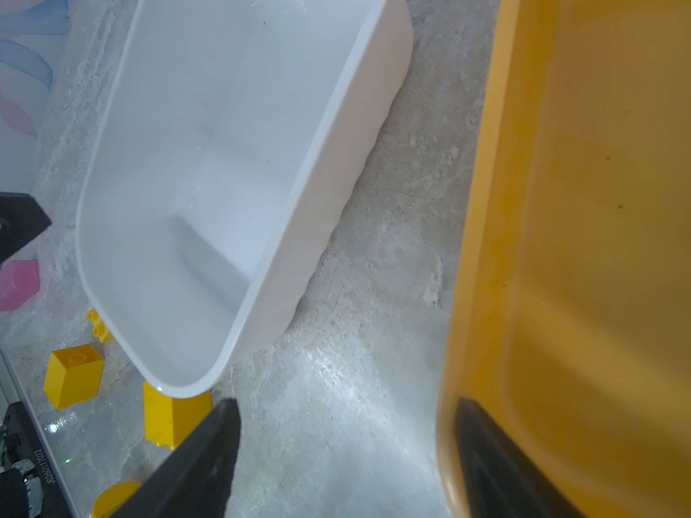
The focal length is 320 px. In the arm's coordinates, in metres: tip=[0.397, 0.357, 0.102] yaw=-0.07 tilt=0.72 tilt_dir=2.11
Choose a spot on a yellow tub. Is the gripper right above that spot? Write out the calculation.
Yellow tub: pixel (634, 339)
Spot straight below the gripper: (416, 351)
Error right in the image ≈ 0.090 m
Error up in the image ≈ 0.014 m
Image right, in the arm's axes = (cos(yaw), sin(yaw)) = (cos(-0.07), sin(-0.07)) = (0.998, -0.070)
Image up, in the arm's axes = (-sin(yaw), cos(yaw)) = (0.070, 0.998)
Move = error right · image right + error up · image up = 0.090 · (0.998, -0.070) + 0.014 · (0.070, 0.998) = (0.091, 0.008) m
Goal = tip + move = (0.397, 0.357) + (0.091, 0.008) = (0.488, 0.365) m
Distance to move = √(0.091² + 0.008²) = 0.091 m
Lined up (within 0.02 m)? 0.091 ≥ 0.02, so no
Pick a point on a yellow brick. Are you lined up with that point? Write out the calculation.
Yellow brick: pixel (75, 364)
Spot straight below the gripper: (416, 351)
Error right in the image ≈ -0.316 m
Error up in the image ≈ -0.038 m
Image right, in the arm's axes = (cos(yaw), sin(yaw)) = (cos(-0.07), sin(-0.07)) = (0.998, -0.070)
Image up, in the arm's axes = (-sin(yaw), cos(yaw)) = (0.070, 0.998)
Move = error right · image right + error up · image up = -0.316 · (0.998, -0.070) + (-0.038) · (0.070, 0.998) = (-0.318, -0.016) m
Goal = tip + move = (0.397, 0.357) + (-0.318, -0.016) = (0.079, 0.341) m
Distance to move = √((-0.318)² + (-0.016)²) = 0.318 m
Lined up (within 0.02 m)? 0.318 ≥ 0.02, so no
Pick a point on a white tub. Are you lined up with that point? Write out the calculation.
White tub: pixel (262, 69)
Spot straight below the gripper: (416, 351)
Error right in the image ≈ -0.101 m
Error up in the image ≈ 0.174 m
Image right, in the arm's axes = (cos(yaw), sin(yaw)) = (cos(-0.07), sin(-0.07)) = (0.998, -0.070)
Image up, in the arm's axes = (-sin(yaw), cos(yaw)) = (0.070, 0.998)
Move = error right · image right + error up · image up = -0.101 · (0.998, -0.070) + 0.174 · (0.070, 0.998) = (-0.089, 0.181) m
Goal = tip + move = (0.397, 0.357) + (-0.089, 0.181) = (0.308, 0.538) m
Distance to move = √((-0.089)² + 0.181²) = 0.202 m
Lined up (within 0.02 m)? 0.202 ≥ 0.02, so no
